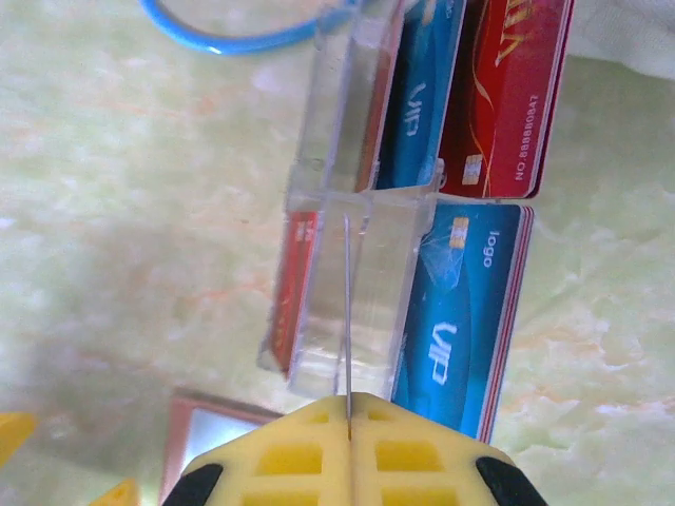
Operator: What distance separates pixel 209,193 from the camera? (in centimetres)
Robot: 26.2 centimetres
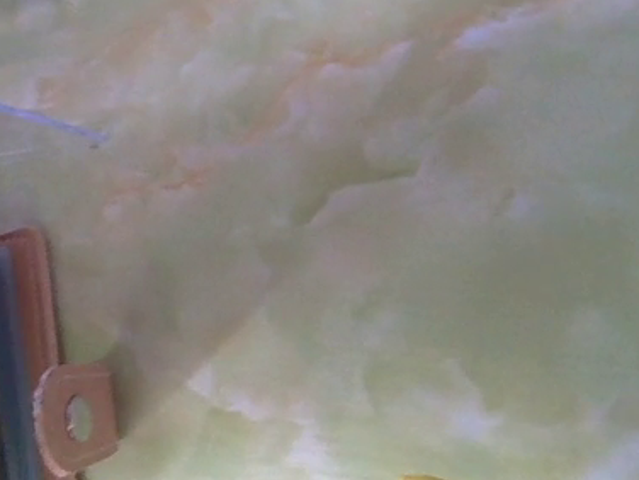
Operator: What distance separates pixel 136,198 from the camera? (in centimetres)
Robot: 16.8 centimetres
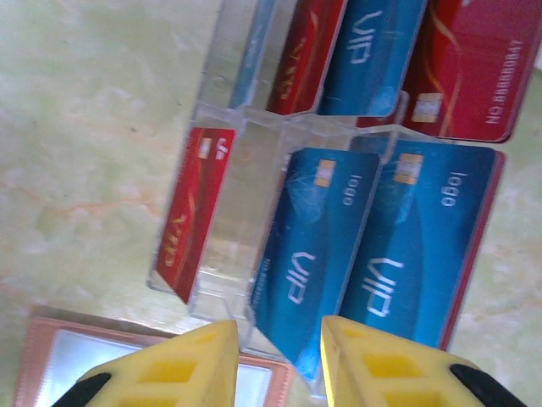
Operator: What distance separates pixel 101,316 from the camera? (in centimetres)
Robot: 19.7 centimetres
